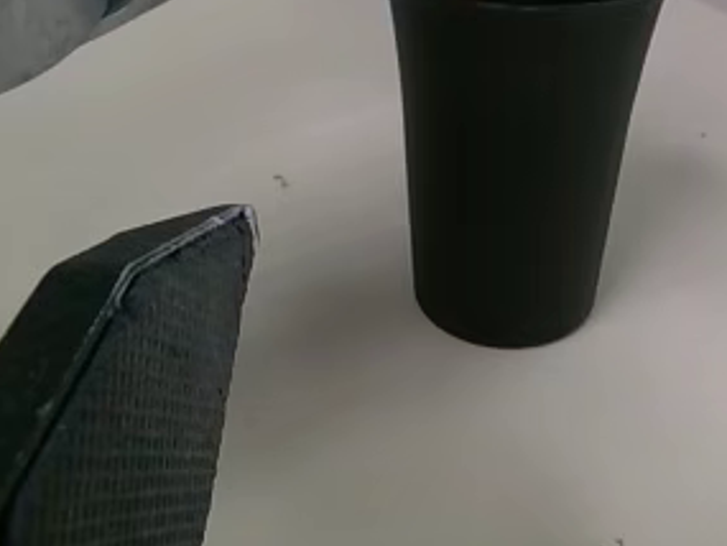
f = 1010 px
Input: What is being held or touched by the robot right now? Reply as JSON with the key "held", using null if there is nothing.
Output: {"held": null}
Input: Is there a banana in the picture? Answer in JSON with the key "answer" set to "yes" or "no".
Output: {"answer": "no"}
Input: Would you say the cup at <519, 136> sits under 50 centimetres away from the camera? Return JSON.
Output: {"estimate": true}
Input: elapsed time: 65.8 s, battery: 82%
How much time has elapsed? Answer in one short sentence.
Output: The elapsed time is 65.8 s.
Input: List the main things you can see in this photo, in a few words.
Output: Black cup, dark gripper finger, pale tabletop, grey object at top left
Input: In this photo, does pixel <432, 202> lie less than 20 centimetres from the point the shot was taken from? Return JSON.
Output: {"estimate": false}
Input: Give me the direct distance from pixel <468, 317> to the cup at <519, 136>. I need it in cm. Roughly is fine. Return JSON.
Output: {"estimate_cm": 6}
